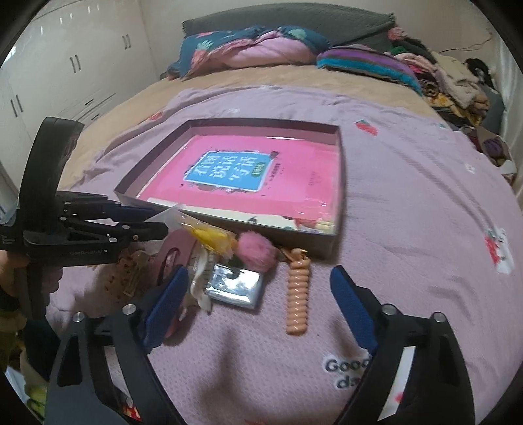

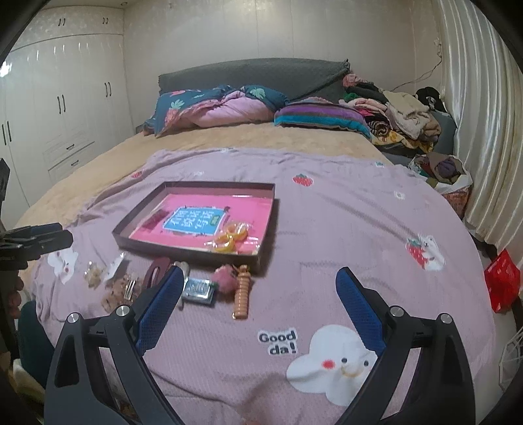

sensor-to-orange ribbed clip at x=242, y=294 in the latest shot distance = 25 cm.
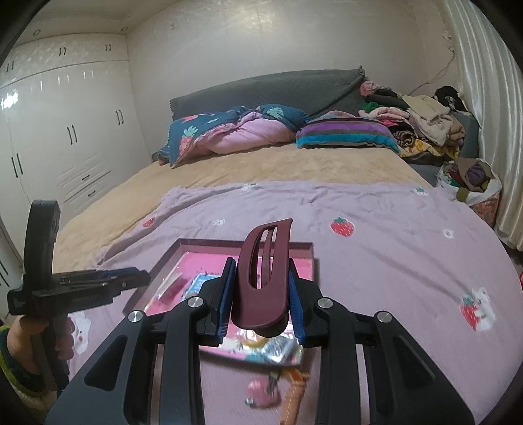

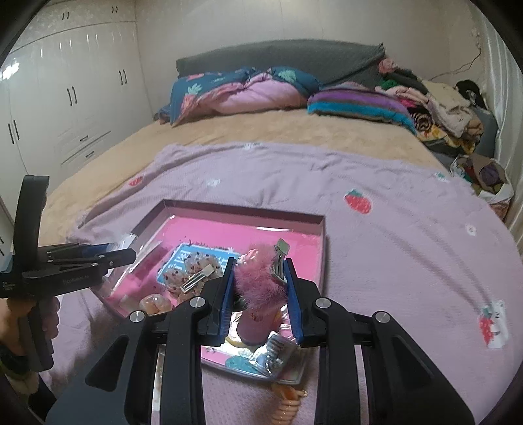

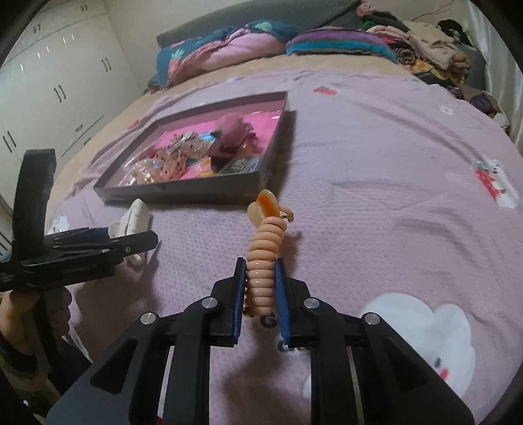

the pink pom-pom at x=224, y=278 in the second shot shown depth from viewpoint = 25 cm.
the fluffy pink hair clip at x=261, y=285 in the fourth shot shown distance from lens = 10 cm.
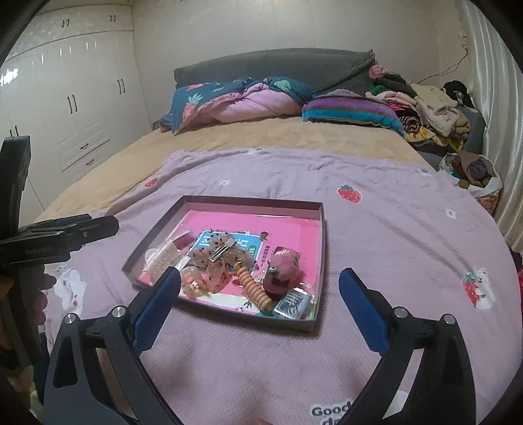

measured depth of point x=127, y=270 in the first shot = 17 cm.
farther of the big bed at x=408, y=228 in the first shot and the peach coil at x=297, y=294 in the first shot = The big bed.
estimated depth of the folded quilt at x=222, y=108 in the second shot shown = 126 cm.
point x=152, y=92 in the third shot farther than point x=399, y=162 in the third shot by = 134 cm.
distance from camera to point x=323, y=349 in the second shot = 19 cm.
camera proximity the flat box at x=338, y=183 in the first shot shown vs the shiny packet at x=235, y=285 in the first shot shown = The shiny packet.
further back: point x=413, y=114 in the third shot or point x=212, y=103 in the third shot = Point x=212, y=103 in the third shot.
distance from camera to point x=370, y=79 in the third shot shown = 148 cm.
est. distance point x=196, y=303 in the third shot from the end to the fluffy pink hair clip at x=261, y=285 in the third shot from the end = 4 cm.
